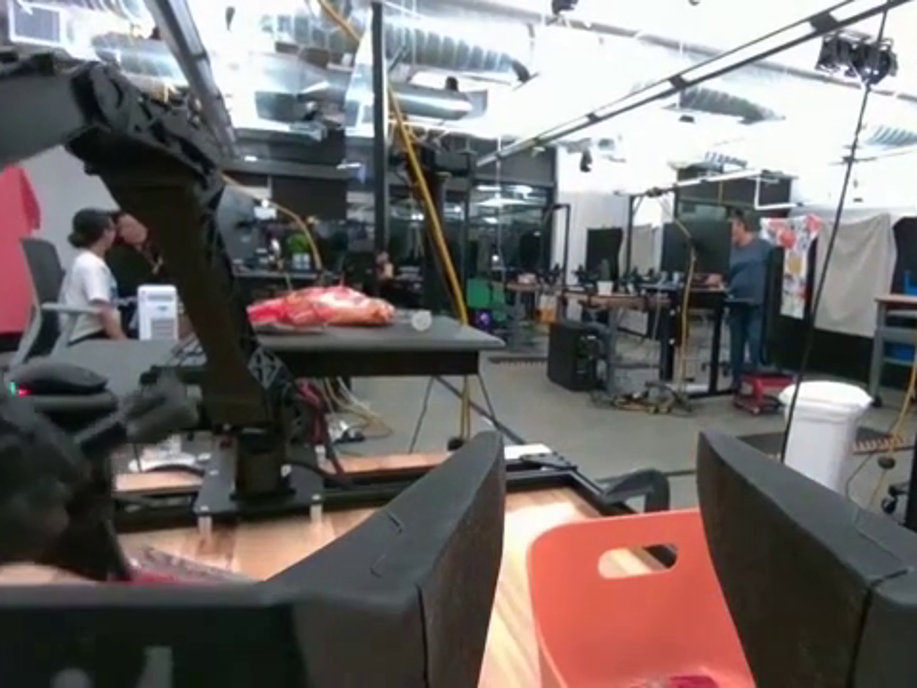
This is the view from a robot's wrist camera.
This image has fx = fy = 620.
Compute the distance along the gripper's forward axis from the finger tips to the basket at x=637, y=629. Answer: Looks like 9.3 inches.
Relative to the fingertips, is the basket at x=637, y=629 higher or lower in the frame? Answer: The basket at x=637, y=629 is lower in the frame.
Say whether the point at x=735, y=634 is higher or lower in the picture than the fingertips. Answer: In the picture, the point at x=735, y=634 appears lower than the fingertips.
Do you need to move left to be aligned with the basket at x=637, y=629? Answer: No
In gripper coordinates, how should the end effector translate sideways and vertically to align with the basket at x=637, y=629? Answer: Go 2.0 inches to the right and 10.9 inches down.
